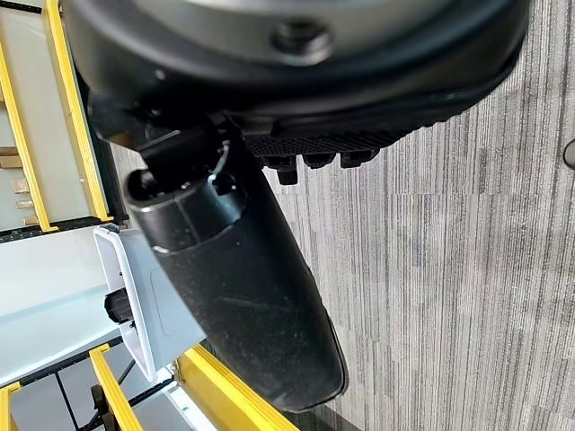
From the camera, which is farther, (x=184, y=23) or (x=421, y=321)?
(x=421, y=321)

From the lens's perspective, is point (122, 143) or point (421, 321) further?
point (421, 321)

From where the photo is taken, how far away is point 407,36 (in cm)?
4.6

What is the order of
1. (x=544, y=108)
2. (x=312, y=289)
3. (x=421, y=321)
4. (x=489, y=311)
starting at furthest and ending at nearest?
(x=421, y=321) > (x=489, y=311) > (x=544, y=108) > (x=312, y=289)

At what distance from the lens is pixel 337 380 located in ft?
0.34

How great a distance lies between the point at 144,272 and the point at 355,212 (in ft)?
2.19

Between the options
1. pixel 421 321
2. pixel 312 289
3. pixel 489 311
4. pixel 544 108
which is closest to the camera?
pixel 312 289

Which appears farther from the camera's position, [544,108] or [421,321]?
[421,321]

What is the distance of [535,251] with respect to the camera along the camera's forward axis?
49.2 cm

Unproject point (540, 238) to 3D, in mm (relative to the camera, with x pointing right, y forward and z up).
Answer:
(455, 483, -26)

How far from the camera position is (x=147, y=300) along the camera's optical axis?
2.819 ft

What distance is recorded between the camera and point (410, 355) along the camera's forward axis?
73.4 centimetres

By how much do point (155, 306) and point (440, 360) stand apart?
835mm

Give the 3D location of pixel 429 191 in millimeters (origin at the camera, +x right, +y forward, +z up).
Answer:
(319, 602, 72)

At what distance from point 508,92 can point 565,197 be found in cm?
20.2

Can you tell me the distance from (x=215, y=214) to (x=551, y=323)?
692mm

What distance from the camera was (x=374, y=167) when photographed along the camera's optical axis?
68.7 centimetres

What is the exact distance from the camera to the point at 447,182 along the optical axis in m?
0.57

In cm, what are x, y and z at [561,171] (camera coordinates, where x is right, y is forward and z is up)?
(45.5, 44.4, 8.7)

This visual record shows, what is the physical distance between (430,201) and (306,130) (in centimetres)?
62.6

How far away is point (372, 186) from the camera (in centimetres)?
70.4

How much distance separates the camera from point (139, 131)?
64 millimetres

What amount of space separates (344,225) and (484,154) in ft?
1.23
